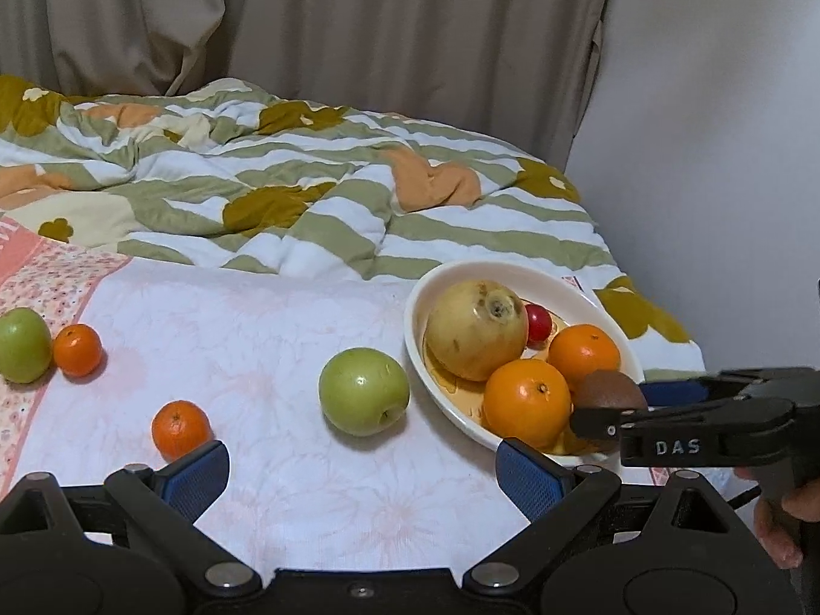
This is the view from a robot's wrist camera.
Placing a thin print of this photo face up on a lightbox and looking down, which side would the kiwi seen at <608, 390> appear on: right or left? right
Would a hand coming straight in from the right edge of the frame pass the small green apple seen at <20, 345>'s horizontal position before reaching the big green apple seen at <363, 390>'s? no
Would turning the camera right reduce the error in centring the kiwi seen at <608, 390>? yes
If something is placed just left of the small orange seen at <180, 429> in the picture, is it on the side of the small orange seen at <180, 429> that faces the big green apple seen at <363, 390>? no
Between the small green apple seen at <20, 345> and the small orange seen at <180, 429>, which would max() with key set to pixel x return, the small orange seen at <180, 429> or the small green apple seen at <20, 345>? the small orange
